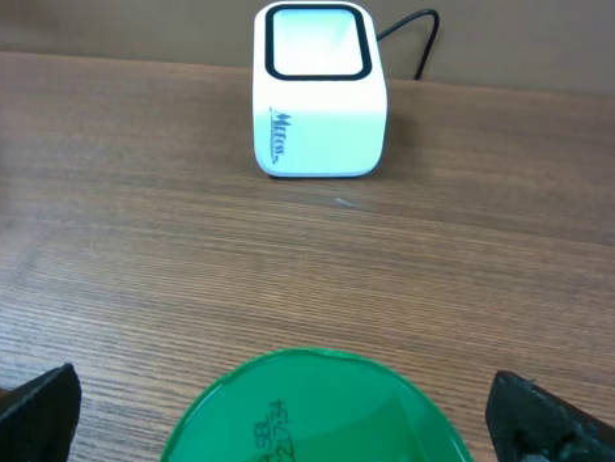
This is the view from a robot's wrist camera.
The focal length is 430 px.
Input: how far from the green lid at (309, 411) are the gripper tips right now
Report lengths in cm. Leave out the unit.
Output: 0.8
